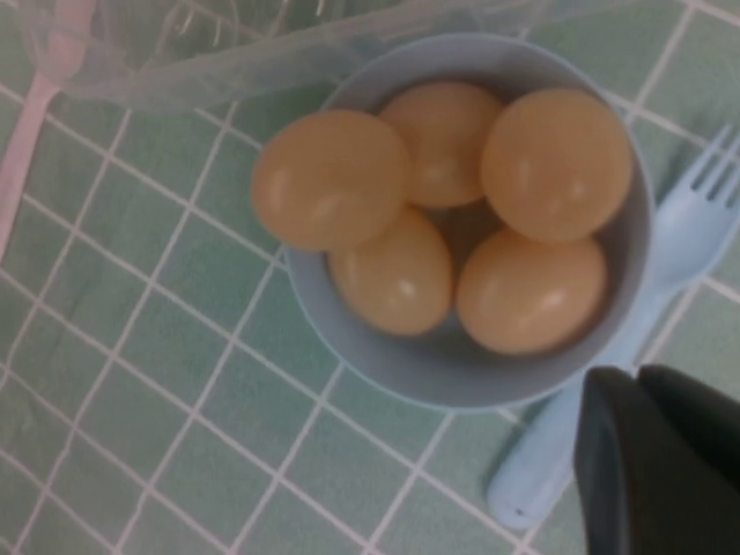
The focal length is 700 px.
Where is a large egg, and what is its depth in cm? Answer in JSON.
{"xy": [530, 295], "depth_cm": 22.1}
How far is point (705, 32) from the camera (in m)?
0.243
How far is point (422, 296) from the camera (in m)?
0.238
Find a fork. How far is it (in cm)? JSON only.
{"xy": [697, 222], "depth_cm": 24.3}
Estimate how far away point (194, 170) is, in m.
0.310
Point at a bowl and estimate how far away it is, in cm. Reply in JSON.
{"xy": [437, 369], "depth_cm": 25.0}
